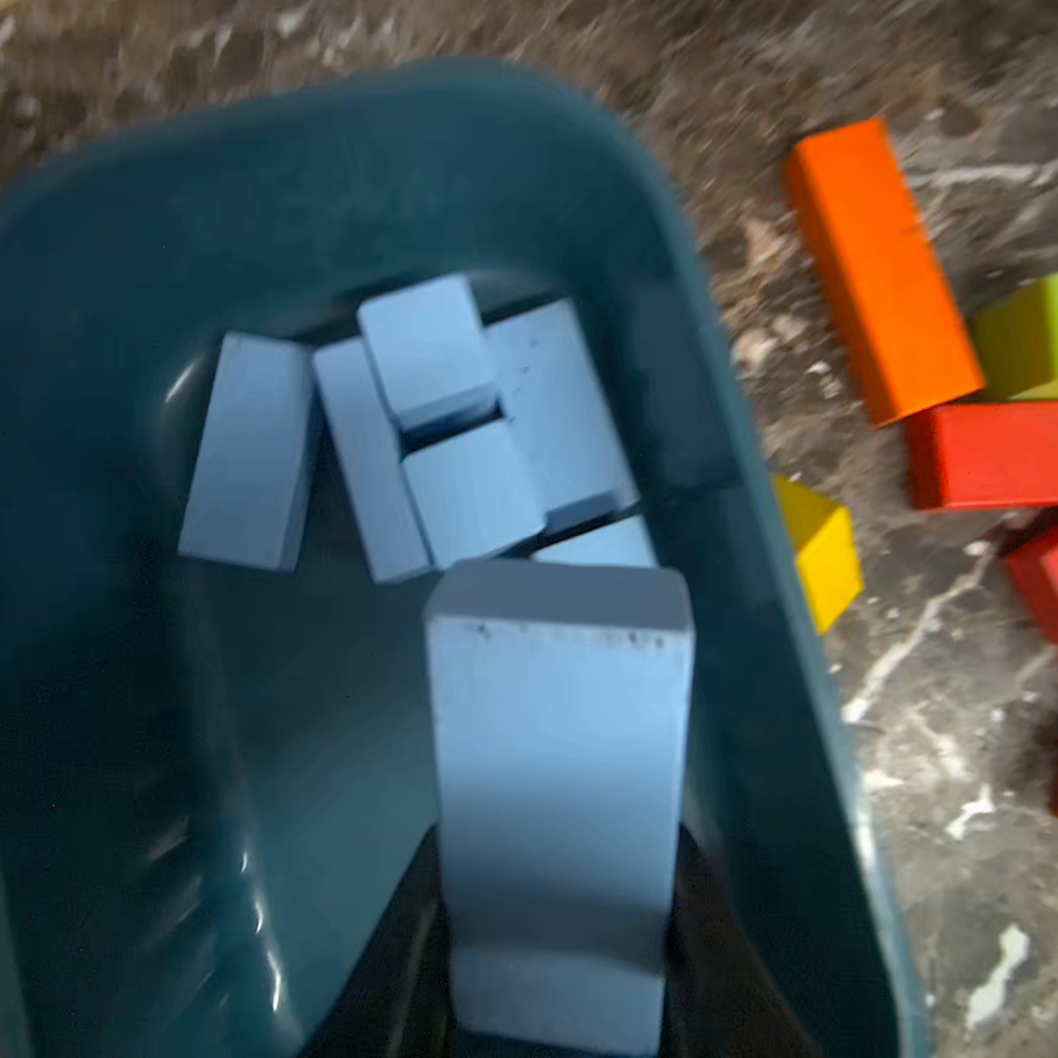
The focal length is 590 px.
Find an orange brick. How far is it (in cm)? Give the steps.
Pixel: (866, 240)
Opposite edges: (826, 132), (931, 406)
Span in pixels = sqrt((931 - 826)**2 + (406 - 132)**2) = 293 px
Real span ~ 8.9 cm
Depth = focal length * real span / span in pixels = 590 * 8.9 / 293 = 17.9 cm
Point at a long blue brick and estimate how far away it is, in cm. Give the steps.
Pixel: (360, 424)
Opposite edges: (337, 343), (405, 577)
Span in pixels = sqrt((405 - 337)**2 + (577 - 343)**2) = 244 px
Real span ~ 6.1 cm
Depth = focal length * real span / span in pixels = 590 * 6.1 / 244 = 14.8 cm
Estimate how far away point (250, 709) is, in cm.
17.2
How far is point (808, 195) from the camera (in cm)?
19.3
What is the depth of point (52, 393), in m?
0.145
